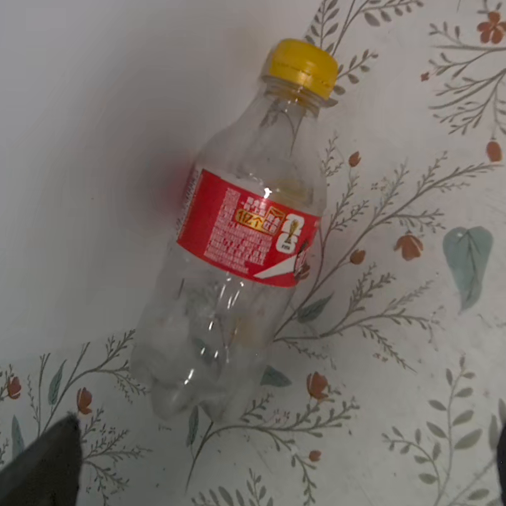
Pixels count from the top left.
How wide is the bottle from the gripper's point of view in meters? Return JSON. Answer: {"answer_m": 0.05}
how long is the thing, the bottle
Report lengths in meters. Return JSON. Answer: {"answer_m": 0.16}
